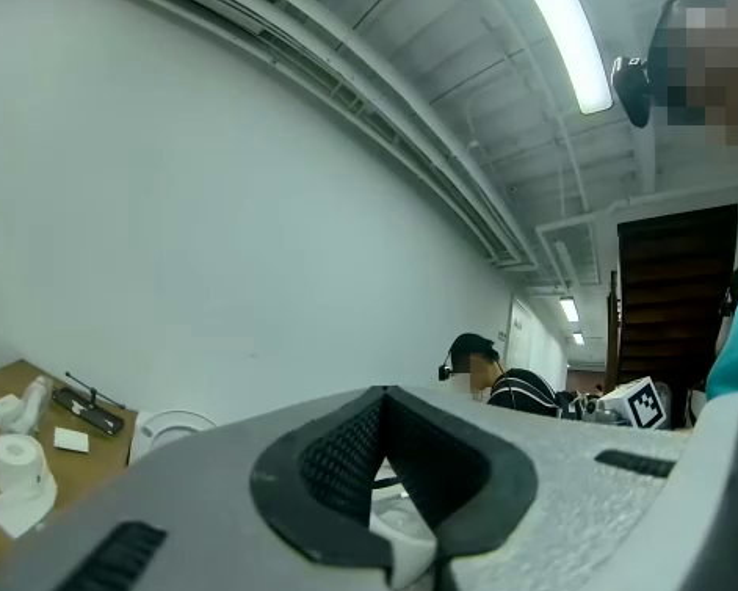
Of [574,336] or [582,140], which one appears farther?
[574,336]

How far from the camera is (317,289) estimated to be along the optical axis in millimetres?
1287

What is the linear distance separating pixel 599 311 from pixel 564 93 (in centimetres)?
423.0

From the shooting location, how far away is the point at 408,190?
5.926ft

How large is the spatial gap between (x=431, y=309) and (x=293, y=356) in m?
1.170

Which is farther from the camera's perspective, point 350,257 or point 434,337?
point 434,337

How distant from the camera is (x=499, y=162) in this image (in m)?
1.737

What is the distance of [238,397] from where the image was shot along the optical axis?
100.2cm

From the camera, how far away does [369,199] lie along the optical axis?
1.543 m

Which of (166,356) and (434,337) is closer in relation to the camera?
(166,356)

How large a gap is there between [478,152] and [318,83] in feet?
4.546

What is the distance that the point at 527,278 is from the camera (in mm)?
3452

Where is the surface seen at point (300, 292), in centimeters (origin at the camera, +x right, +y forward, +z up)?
(-36.1, 122.1, 1.4)

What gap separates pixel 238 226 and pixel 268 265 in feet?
0.783

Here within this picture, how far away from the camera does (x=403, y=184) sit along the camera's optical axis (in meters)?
1.773

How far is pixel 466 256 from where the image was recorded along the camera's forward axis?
2.342 m

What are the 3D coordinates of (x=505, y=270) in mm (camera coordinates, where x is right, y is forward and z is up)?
(1903, 3003, 329)
